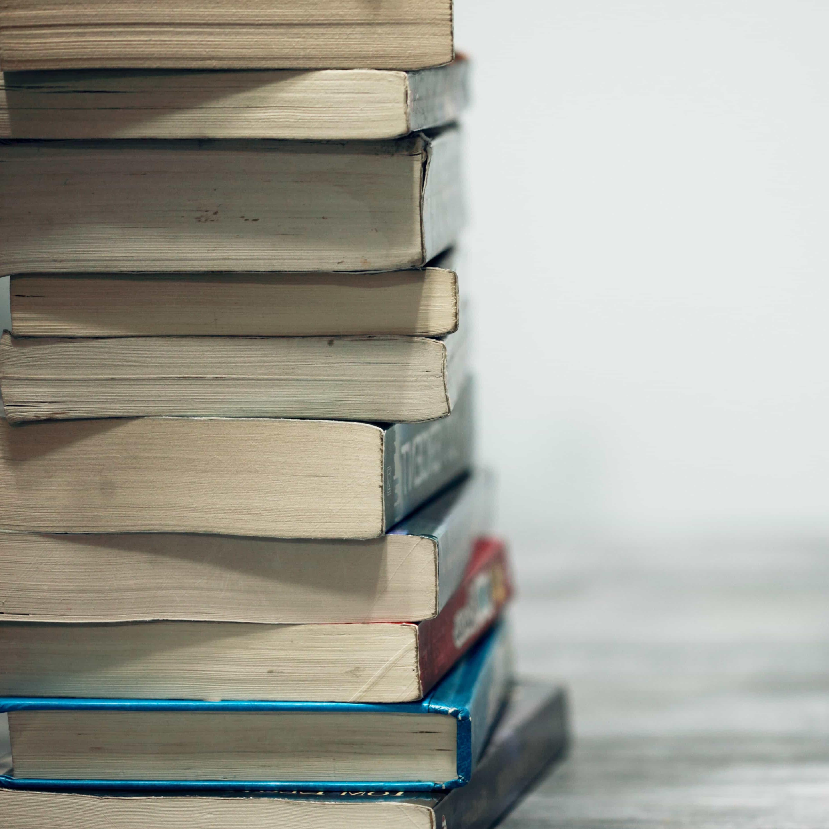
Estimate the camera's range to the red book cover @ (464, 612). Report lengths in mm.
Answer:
513 mm.
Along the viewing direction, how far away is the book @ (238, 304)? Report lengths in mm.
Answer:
460 mm.
